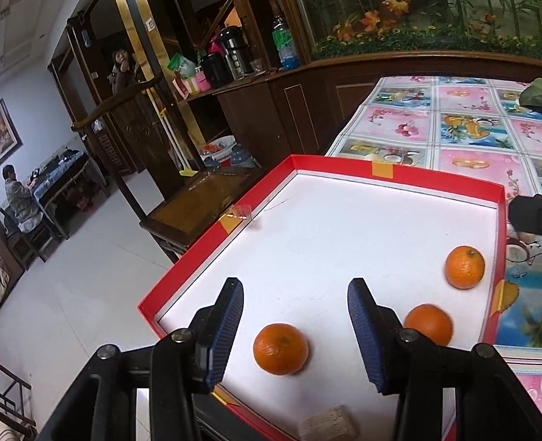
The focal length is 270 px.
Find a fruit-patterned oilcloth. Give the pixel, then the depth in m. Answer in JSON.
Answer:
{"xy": [493, 133], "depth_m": 0.300}

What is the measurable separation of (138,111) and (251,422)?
114.4cm

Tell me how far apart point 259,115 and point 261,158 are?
0.326 metres

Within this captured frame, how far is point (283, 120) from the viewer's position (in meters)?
1.501

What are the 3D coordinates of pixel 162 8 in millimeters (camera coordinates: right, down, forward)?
(-882, -1598, 1444)

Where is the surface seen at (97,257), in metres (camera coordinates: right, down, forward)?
(-1.588, 0.341, 2.055)

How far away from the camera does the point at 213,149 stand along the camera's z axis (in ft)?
6.122

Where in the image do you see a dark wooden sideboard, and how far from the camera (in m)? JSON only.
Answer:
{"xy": [229, 90], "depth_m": 1.486}

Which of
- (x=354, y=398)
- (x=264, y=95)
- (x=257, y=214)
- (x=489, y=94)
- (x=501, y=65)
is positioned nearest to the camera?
(x=354, y=398)

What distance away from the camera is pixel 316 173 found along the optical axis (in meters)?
0.334

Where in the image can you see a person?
(16, 198)

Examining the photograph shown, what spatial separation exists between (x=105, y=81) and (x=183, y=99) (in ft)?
6.511

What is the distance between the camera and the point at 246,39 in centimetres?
154.4

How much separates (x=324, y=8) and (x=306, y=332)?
1558 mm

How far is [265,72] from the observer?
1.448 metres

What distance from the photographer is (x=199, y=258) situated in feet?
0.874

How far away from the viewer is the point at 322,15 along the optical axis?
114.4 cm

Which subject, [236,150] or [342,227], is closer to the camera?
[342,227]

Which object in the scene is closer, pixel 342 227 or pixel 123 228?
pixel 342 227

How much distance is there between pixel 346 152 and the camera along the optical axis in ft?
1.203
